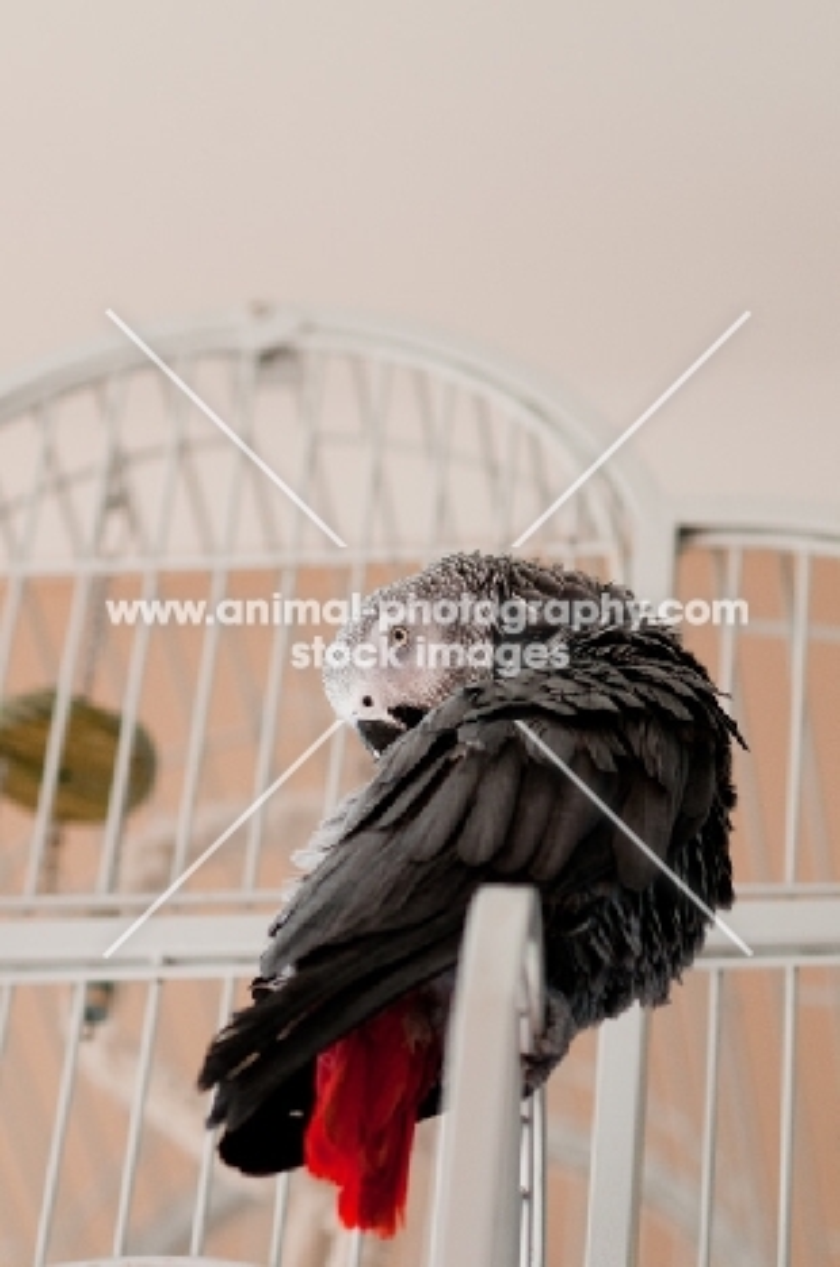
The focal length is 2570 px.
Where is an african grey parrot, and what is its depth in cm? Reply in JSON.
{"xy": [475, 835], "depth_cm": 87.5}
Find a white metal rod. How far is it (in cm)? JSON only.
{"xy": [280, 637], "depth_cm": 124.6}
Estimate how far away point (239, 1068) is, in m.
0.832
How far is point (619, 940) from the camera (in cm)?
94.5
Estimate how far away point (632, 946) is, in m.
0.945
